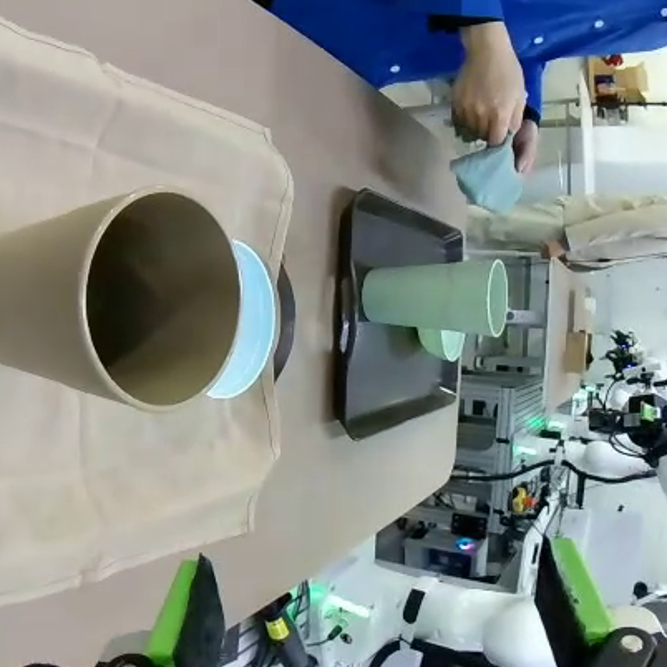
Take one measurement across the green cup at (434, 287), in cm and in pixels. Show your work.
Physical size ~ 6.9 cm
Edges: (434, 266), (434, 327)
Size in pixels = 327 - 266 = 61 px
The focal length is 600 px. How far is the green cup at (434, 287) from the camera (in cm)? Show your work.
Depth = focal length * physical size / size in pixels = 600 * 6.9 / 61 = 67.9 cm
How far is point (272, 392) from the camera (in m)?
0.527
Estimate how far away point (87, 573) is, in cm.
38.4
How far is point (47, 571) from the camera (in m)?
0.353
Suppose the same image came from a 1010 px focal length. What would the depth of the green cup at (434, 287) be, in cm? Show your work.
Depth = focal length * physical size / size in pixels = 1010 * 6.9 / 61 = 114.2 cm
